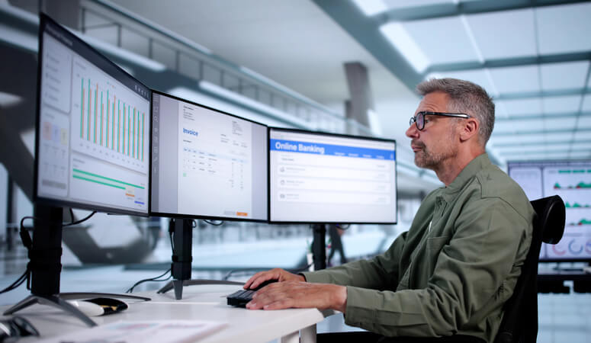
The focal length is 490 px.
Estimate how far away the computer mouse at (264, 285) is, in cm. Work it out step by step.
Edges: (250, 290), (276, 279)
True size ≈ 8.2 cm
Size in the image = sqrt((276 - 250)^2 + (290 - 279)^2) = 28 px
Distance = focal length * true size / size in the image = 490 * 8.2 / 28 = 143.5 cm
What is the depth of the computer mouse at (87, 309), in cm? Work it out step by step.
Edges: (67, 300), (103, 313)
True size ≈ 8.2 cm
Size in the image = sqrt((103 - 67)^2 + (313 - 300)^2) = 38 px
Distance = focal length * true size / size in the image = 490 * 8.2 / 38 = 105.7 cm
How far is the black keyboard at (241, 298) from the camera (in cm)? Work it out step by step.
Edges: (226, 298), (252, 298)
True size ≈ 6.4 cm
Size in the image = 252 - 226 = 26 px
Distance = focal length * true size / size in the image = 490 * 6.4 / 26 = 120.6 cm
